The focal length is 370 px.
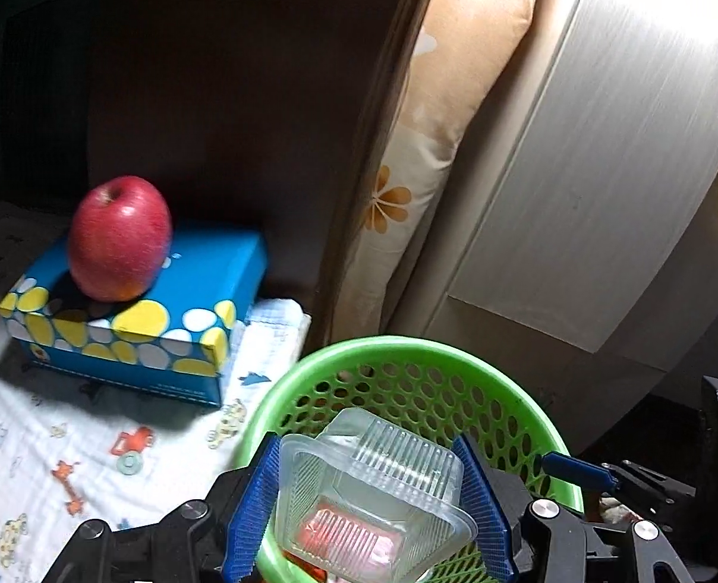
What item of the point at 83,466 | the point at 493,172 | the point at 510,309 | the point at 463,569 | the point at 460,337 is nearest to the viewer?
the point at 83,466

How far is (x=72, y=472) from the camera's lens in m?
0.194

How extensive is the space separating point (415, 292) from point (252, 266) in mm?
584

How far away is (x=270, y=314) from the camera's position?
1.211 feet

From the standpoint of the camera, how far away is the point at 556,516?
0.061 m

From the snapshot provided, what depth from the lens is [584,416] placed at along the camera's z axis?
2.639ft

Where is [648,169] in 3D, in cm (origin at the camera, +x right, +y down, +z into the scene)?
(45.8, -22.0, 43.0)

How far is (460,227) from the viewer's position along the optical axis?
0.639 meters

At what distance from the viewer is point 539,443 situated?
28.2 centimetres

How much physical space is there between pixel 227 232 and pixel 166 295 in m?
0.100

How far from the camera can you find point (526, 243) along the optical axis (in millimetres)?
558

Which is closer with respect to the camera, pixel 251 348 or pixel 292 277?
pixel 251 348

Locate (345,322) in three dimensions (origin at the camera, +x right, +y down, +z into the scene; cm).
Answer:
(-3.1, 7.1, 84.0)

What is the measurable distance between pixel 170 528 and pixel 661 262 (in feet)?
2.470

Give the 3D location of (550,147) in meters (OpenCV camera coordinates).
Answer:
(0.277, -0.223, 0.461)

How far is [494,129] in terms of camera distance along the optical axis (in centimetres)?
56.3

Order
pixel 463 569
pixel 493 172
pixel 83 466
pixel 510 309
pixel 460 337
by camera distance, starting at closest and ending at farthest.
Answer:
pixel 83 466
pixel 463 569
pixel 493 172
pixel 510 309
pixel 460 337

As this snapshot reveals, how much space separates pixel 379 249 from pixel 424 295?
0.474ft

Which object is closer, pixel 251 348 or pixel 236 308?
pixel 236 308

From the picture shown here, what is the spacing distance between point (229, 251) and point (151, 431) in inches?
6.49

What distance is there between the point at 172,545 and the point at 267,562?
13.7 centimetres

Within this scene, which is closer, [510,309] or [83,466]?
[83,466]

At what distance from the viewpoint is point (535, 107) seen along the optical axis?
17.30 inches
